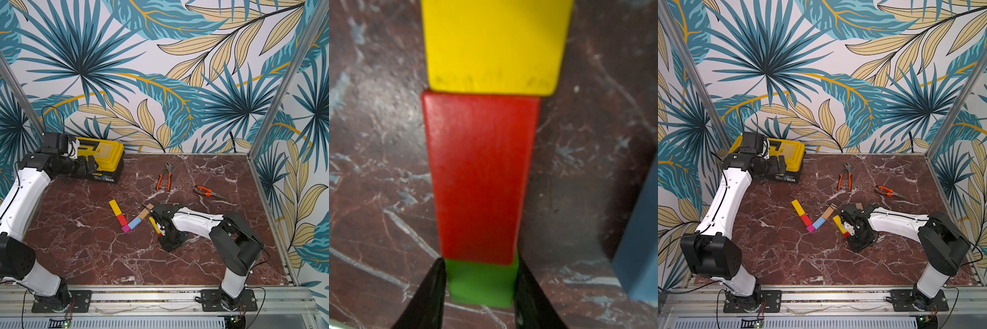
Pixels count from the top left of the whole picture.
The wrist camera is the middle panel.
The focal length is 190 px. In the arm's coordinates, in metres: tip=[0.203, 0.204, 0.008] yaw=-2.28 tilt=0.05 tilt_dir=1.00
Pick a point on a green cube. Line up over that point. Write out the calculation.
Green cube: at (481, 285)
Going straight down, the gripper lands at: (478, 266)
Offset right in the picture ≈ 0.002 m
Offset up in the picture ≈ 0.004 m
Picture right, in the arm's axes = (cos(yaw), sin(yaw)) = (cos(-2.28), sin(-2.28)) = (-0.651, -0.759)
Picture up, in the arm's axes = (-sin(yaw), cos(yaw)) = (0.759, -0.651)
Move = offset right × picture right + offset up × picture up = 0.002 × (-0.651, -0.759) + 0.004 × (0.759, -0.651) = (0.002, -0.004) m
New position = tip + move = (0.203, 0.204) + (0.002, -0.004) = (0.205, 0.200) m
Distance to move = √(0.002² + (-0.004)²) = 0.004 m
Lined up to begin with (within 0.02 m)? 0.004 < 0.02, so yes
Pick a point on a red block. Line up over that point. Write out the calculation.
Red block: at (478, 176)
Going straight down, the gripper lands at: (478, 266)
Offset right in the picture ≈ 0.000 m
Offset up in the picture ≈ 0.060 m
Picture right, in the arm's axes = (cos(yaw), sin(yaw)) = (cos(-2.28), sin(-2.28)) = (-0.651, -0.759)
Picture up, in the arm's axes = (-sin(yaw), cos(yaw)) = (0.759, -0.651)
Move = offset right × picture right + offset up × picture up = 0.000 × (-0.651, -0.759) + 0.060 × (0.759, -0.651) = (0.046, -0.039) m
New position = tip + move = (0.203, 0.204) + (0.046, -0.039) = (0.249, 0.165) m
Distance to move = √(0.046² + (-0.039)²) = 0.060 m
Lined up to begin with (within 0.02 m)? 0.060 ≥ 0.02, so no
